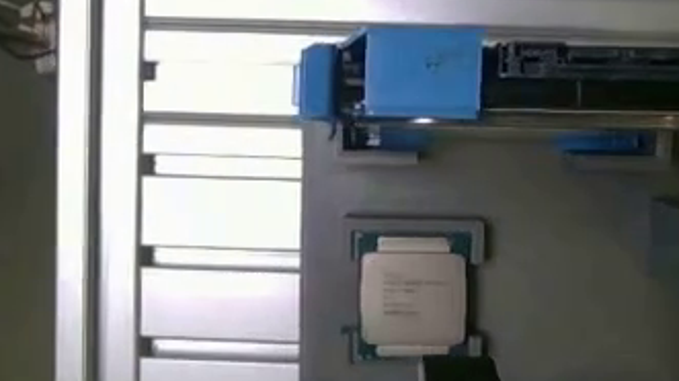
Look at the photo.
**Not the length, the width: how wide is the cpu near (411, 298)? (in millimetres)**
43 mm.

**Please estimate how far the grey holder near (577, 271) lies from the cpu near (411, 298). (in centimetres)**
7.1 cm.

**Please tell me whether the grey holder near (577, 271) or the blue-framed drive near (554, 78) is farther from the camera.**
The grey holder.

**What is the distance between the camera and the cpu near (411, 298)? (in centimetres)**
32.3 cm.

